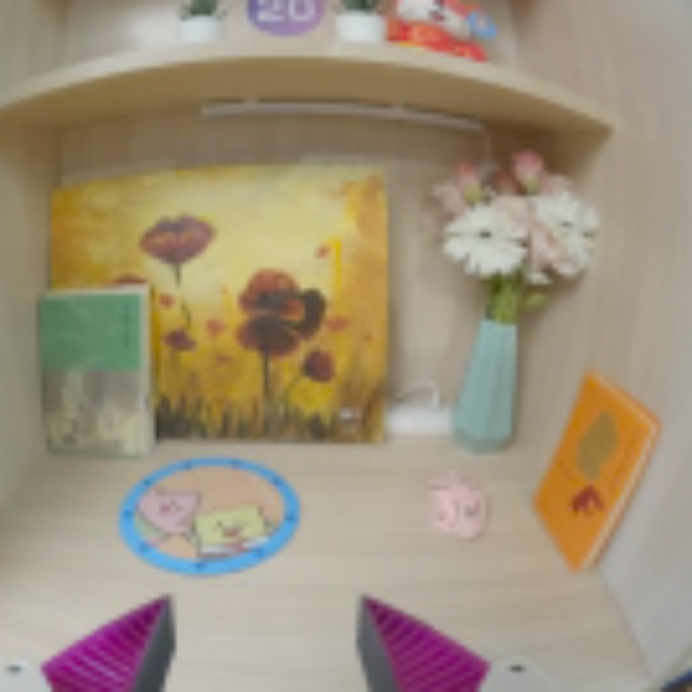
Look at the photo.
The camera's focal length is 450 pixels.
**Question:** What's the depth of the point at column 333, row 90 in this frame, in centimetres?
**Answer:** 52.0cm.

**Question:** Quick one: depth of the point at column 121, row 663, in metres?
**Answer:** 0.083m.

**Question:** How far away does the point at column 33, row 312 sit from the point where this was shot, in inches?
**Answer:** 21.1in.

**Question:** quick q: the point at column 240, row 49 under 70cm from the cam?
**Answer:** Yes.

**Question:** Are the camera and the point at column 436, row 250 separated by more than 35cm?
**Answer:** Yes.

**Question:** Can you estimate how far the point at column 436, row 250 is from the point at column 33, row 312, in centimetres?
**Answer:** 61.2cm.

